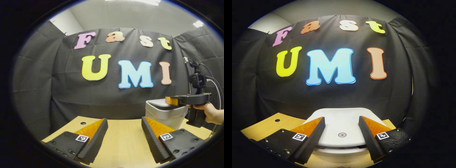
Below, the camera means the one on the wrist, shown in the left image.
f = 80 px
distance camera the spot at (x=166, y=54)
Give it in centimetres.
72.9 centimetres
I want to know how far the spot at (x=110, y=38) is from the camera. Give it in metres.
0.834 metres
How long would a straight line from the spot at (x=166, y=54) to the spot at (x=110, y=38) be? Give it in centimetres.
78.9 centimetres
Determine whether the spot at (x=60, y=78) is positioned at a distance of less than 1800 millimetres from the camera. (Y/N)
Y
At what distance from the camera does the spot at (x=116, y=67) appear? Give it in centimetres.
76.2 centimetres
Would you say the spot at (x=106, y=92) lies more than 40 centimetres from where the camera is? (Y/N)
Y
